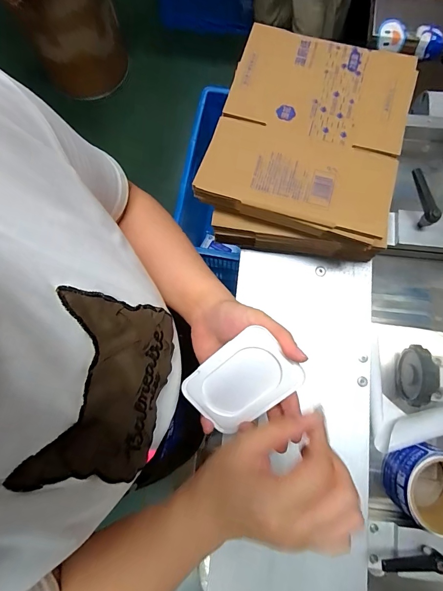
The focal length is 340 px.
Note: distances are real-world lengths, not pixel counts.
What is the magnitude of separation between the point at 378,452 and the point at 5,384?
1.465 feet

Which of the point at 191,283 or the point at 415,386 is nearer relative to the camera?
the point at 191,283

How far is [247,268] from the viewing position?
0.481 meters

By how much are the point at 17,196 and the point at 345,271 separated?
0.391 meters

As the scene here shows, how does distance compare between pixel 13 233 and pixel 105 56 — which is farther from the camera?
pixel 105 56

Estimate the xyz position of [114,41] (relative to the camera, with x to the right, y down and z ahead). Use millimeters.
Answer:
(-437, -1038, 1397)

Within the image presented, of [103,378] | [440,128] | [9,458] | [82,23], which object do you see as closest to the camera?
[9,458]

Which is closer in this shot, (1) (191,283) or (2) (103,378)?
(2) (103,378)

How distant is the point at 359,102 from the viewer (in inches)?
16.29

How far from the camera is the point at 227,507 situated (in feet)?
0.744

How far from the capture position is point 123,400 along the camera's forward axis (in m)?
0.264

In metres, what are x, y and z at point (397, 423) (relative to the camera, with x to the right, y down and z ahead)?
(0.233, 0.170, 0.452)

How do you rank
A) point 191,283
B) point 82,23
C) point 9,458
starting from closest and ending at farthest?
1. point 9,458
2. point 191,283
3. point 82,23

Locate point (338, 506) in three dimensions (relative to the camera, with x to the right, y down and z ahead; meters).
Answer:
(0.073, 0.132, 0.213)

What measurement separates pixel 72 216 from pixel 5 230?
0.172ft

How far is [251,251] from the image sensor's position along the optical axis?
478 millimetres

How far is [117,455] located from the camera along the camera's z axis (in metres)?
0.259

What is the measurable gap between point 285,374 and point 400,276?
30.8 cm

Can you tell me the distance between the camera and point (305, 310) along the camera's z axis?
46.7 cm

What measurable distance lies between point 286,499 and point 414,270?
42.4 cm

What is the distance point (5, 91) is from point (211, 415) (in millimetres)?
309

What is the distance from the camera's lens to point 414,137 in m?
0.547

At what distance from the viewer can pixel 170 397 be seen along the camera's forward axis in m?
0.363
